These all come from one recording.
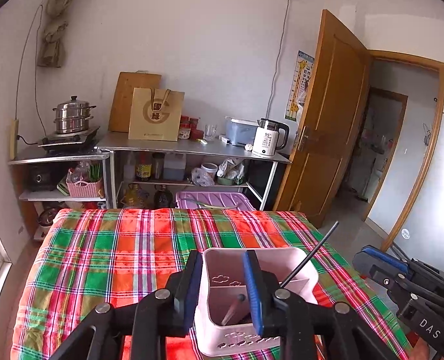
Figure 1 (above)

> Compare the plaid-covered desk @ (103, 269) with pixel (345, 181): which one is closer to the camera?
The plaid-covered desk @ (103, 269).
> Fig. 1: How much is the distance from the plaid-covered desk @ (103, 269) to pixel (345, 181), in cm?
373 centimeters.
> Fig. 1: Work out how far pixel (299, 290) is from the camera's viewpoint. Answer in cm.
23 centimeters.
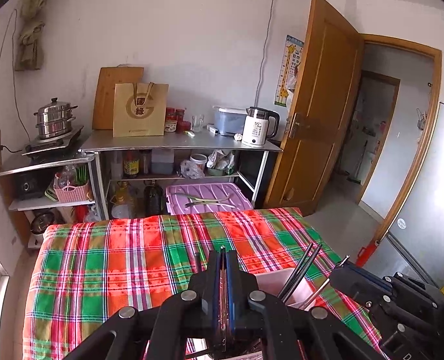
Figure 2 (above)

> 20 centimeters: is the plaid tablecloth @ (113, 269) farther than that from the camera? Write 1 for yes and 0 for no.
1
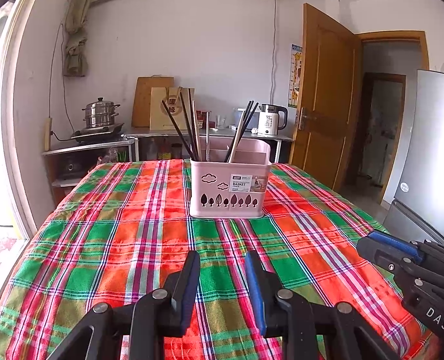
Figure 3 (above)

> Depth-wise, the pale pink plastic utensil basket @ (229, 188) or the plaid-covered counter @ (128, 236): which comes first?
The plaid-covered counter.
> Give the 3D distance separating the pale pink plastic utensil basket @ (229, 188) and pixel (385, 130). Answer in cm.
417 centimeters.
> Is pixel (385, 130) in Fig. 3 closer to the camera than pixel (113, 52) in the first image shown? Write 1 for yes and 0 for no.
0
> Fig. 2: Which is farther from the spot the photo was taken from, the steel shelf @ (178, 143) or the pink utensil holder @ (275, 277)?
The steel shelf.
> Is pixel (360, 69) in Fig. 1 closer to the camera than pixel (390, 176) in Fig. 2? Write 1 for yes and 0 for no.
1
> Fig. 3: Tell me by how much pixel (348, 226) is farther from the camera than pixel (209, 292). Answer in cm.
16 centimeters.
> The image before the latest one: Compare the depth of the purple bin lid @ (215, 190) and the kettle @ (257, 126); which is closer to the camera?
The kettle.
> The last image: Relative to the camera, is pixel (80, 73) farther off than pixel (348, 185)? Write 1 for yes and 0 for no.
0
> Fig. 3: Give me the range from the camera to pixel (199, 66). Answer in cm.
151 centimeters.
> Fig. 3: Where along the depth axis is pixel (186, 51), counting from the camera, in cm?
144 centimeters.
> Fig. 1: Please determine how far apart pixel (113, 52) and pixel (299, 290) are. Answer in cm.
162 centimeters.
